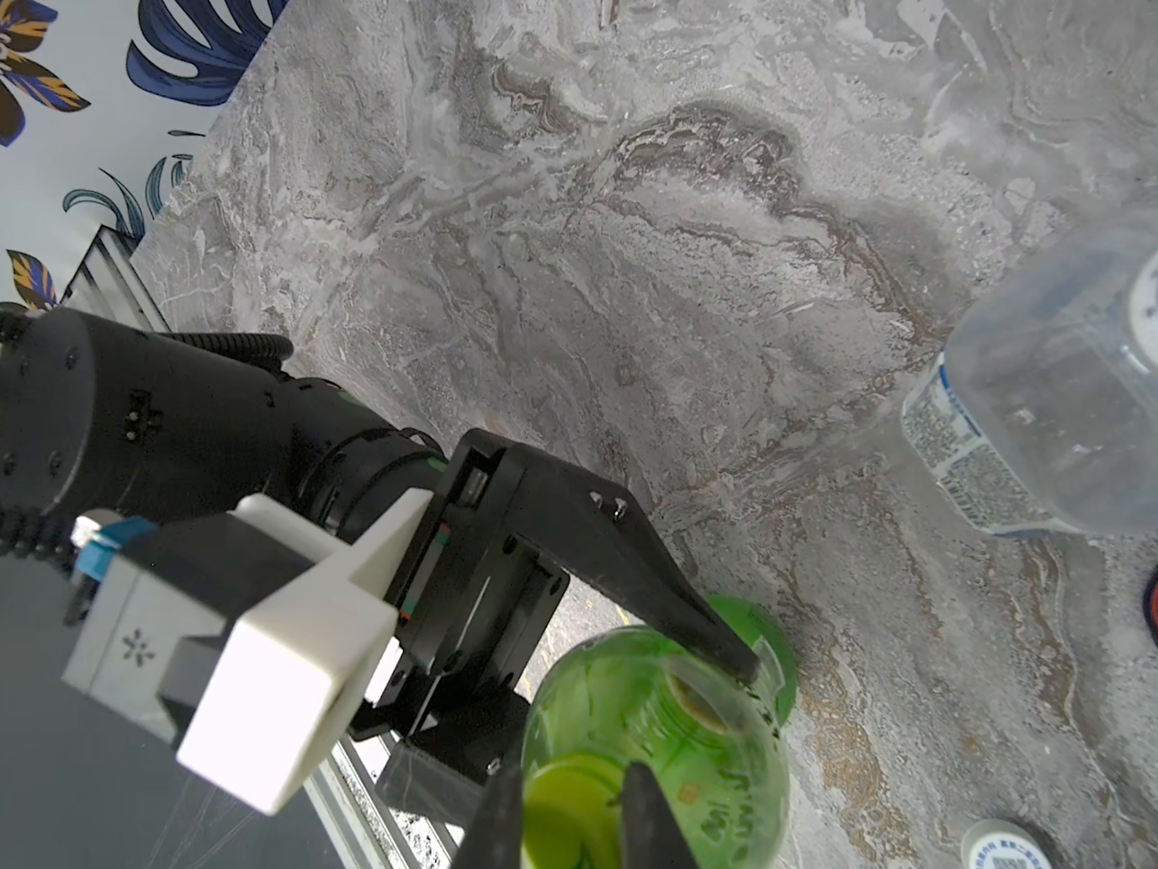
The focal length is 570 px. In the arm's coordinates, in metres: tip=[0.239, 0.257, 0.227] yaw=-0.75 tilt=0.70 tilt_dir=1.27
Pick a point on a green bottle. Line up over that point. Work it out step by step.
Green bottle: pixel (631, 701)
Spot straight below the gripper: (585, 795)
Offset right in the image ≈ 0.000 m
Offset up in the image ≈ 0.008 m
Image right, in the arm's axes = (cos(yaw), sin(yaw)) = (cos(-0.75), sin(-0.75)) = (0.732, -0.682)
Image up, in the arm's axes = (-sin(yaw), cos(yaw)) = (0.682, 0.732)
Move = offset right × image right + offset up × image up = 0.000 × (0.732, -0.682) + 0.008 × (0.682, 0.732) = (0.005, 0.006) m
Goal = tip + move = (0.239, 0.257) + (0.005, 0.006) = (0.244, 0.263) m
Distance to move = √(0.005² + 0.006²) = 0.008 m
Lined up already (within 0.02 m)? 0.008 < 0.02, so yes
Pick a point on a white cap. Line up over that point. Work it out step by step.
White cap: pixel (1007, 865)
Spot straight below the gripper: (585, 795)
Offset right in the image ≈ 0.115 m
Offset up in the image ≈ -0.076 m
Image right, in the arm's axes = (cos(yaw), sin(yaw)) = (cos(-0.75), sin(-0.75)) = (0.732, -0.682)
Image up, in the arm's axes = (-sin(yaw), cos(yaw)) = (0.682, 0.732)
Move = offset right × image right + offset up × image up = 0.115 × (0.732, -0.682) + (-0.076) × (0.682, 0.732) = (0.032, -0.134) m
Goal = tip + move = (0.239, 0.257) + (0.032, -0.134) = (0.271, 0.123) m
Distance to move = √(0.032² + (-0.134)²) = 0.138 m
Lined up already (within 0.02 m)? 0.138 ≥ 0.02, so no
